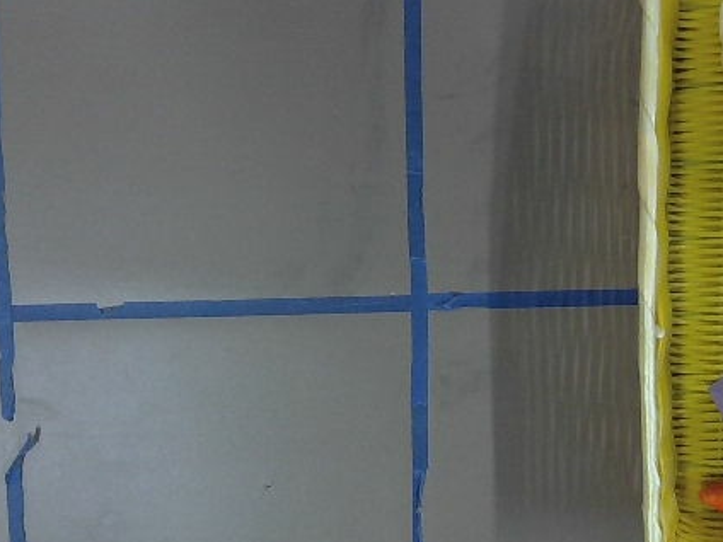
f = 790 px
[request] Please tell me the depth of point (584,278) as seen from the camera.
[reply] 471 millimeters.
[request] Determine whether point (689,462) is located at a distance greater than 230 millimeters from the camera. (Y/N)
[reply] Y
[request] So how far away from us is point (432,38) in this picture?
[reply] 467 millimeters or so.
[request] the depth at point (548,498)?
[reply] Somewhere near 475 millimeters.
